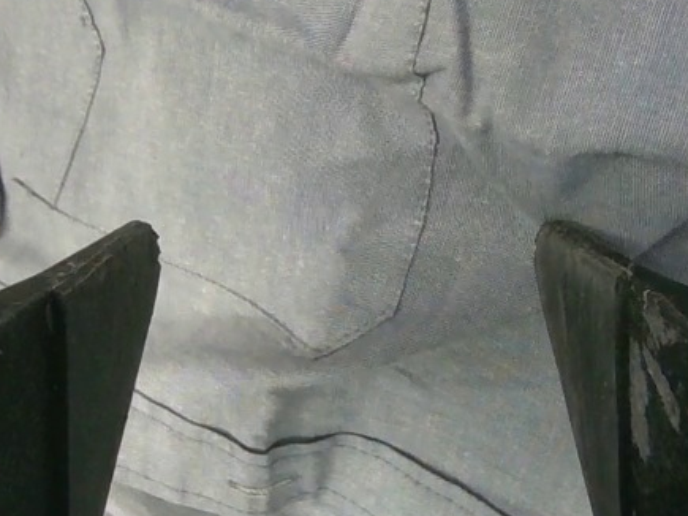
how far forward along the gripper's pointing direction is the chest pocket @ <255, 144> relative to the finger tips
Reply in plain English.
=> 1.2 inches.
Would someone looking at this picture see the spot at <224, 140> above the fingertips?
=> Yes.
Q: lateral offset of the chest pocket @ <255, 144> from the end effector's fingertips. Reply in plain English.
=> 0.9 inches left or so.
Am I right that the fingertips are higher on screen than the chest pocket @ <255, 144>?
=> No.
